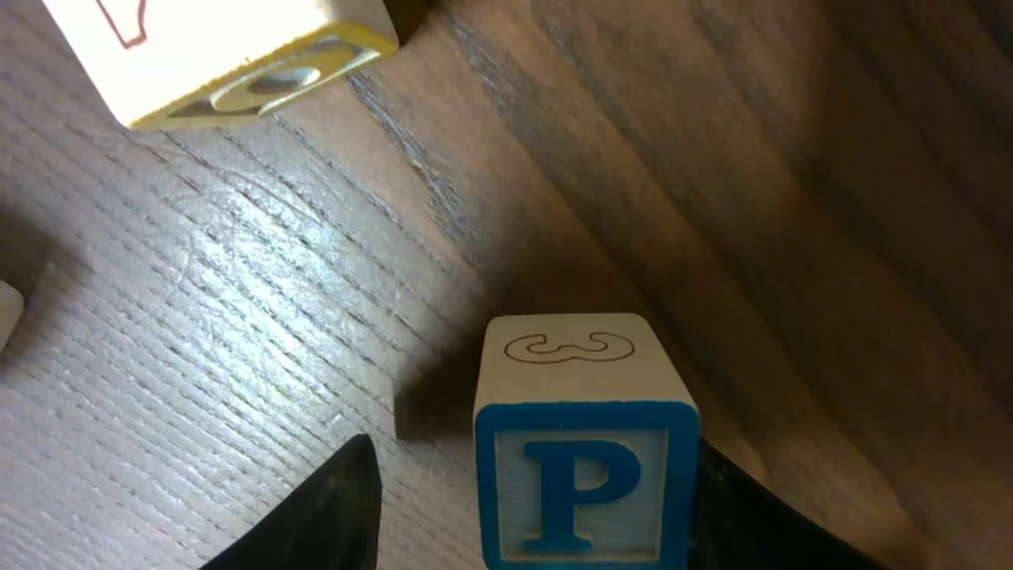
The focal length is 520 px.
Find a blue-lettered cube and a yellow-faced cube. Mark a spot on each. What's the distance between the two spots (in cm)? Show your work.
Blue-lettered cube: pixel (586, 409), depth ≈ 6.8 cm
Yellow-faced cube: pixel (195, 62), depth ≈ 5.4 cm
Difference across the image ≈ 5.9 cm
Depth difference = 6.8 - 5.4 = 1.4 cm
Total distance = √(difference across the image² + depth difference²) = √(5.9² + 1.4²) = 6.1 cm
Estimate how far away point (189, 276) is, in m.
0.10
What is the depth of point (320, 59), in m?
0.07
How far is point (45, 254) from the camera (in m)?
0.09
